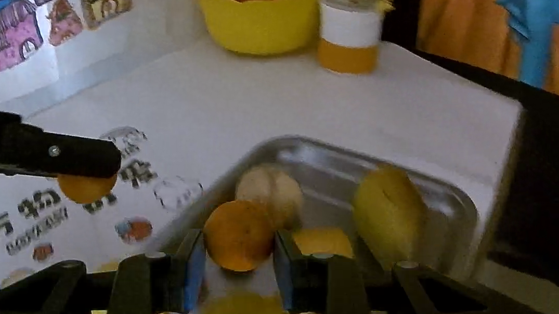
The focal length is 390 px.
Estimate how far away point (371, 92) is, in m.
0.459
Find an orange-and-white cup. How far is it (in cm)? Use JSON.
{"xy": [349, 38], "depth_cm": 45.9}
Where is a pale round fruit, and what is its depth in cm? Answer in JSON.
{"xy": [270, 191], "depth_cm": 27.4}
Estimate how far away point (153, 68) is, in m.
0.548
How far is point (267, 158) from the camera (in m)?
0.356
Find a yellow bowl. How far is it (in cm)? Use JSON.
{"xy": [258, 17], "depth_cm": 47.8}
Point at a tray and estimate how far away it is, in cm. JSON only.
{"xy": [344, 155], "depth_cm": 33.9}
